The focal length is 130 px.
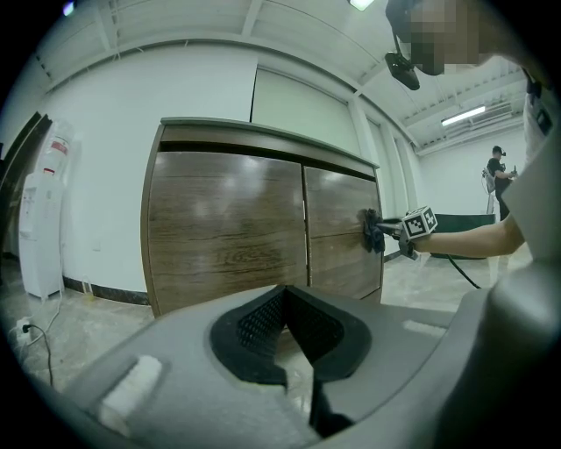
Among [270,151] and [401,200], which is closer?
[270,151]

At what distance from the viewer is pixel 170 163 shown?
0.219 m

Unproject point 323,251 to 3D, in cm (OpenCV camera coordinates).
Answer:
(11.7, 8.6, 35.0)

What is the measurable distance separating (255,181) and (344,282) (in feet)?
1.290

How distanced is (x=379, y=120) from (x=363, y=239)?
9.874 feet

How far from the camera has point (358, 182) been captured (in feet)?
1.414

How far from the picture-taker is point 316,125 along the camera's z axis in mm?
1287

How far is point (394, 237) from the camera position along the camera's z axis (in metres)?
0.356

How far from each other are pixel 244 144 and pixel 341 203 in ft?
1.049

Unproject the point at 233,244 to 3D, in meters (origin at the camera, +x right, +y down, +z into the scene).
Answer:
(-0.100, 0.050, 0.266)

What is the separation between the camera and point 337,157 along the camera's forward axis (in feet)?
1.306

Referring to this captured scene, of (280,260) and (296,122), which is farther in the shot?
(296,122)

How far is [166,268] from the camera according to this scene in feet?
0.675

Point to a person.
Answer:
(500, 171)

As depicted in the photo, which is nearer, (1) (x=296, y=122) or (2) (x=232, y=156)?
(2) (x=232, y=156)

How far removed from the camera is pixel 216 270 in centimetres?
24.7

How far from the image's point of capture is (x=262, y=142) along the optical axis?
30.1 centimetres

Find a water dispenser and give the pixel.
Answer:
[39, 219]

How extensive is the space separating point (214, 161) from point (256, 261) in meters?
0.239
